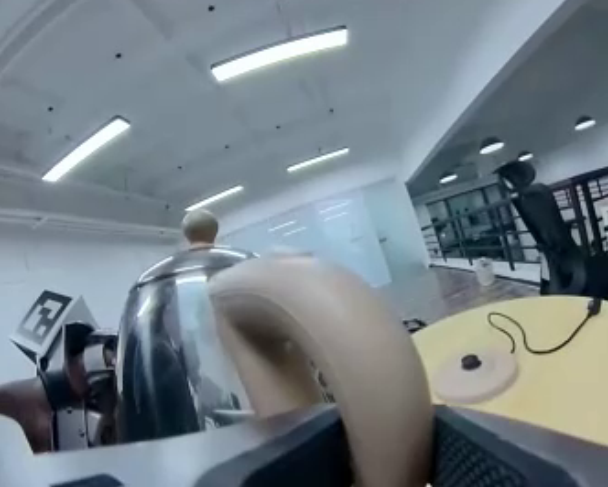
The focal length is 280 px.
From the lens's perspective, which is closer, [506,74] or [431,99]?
[506,74]

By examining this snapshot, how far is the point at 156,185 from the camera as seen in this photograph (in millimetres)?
5647

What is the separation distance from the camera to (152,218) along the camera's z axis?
5.517 m

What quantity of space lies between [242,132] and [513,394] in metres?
5.257

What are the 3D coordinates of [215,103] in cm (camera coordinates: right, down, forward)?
(-131.7, -194.1, 385.2)

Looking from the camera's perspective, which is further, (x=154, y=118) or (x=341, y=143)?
(x=341, y=143)

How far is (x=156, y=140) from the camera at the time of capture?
165.86 inches

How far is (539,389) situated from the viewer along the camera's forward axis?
0.260 metres

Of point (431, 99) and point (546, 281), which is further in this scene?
point (431, 99)

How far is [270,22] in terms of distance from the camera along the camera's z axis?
2.681 m

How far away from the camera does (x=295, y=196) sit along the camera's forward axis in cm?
594.6

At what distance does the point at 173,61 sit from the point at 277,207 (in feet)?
11.459

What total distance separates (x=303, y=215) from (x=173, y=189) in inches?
113.17

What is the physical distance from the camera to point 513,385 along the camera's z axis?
29.7cm

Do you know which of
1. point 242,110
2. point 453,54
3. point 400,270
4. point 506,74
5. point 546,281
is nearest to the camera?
point 546,281

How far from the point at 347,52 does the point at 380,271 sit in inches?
158.70

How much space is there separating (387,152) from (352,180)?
1007 mm

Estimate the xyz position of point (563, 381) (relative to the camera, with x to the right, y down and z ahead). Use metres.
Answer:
(0.347, 0.195, 0.242)

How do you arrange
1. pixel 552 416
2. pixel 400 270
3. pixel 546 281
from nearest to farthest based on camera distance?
1. pixel 552 416
2. pixel 546 281
3. pixel 400 270

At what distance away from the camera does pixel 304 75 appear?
12.199 feet

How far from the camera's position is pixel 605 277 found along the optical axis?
29.87 inches

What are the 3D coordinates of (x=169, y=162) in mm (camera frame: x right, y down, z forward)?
(-2442, -1440, 4998)

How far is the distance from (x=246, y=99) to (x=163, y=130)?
1.292 meters
